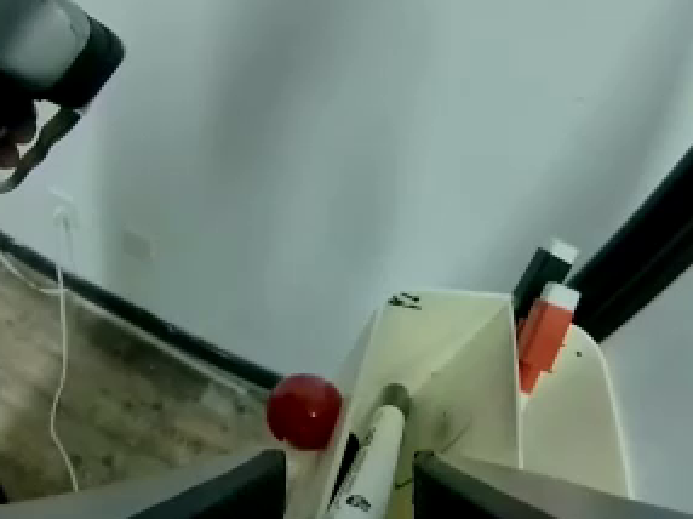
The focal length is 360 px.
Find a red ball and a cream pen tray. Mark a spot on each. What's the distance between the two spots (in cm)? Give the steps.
Red ball: at (301, 413), depth ~ 13.2 cm
Cream pen tray: at (468, 360), depth ~ 15.8 cm
Difference in the image plane ~ 7.2 cm
Depth difference = 15.8 - 13.2 = 2.6 cm
Straight-line distance = sqrt(difference in the image plane**2 + depth difference**2) = sqrt(7.2**2 + 2.6**2) = 7.7 cm
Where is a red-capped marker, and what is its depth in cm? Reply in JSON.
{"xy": [548, 335], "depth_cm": 12.7}
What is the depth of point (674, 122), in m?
0.421
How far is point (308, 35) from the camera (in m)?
0.457
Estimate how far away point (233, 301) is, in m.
0.810
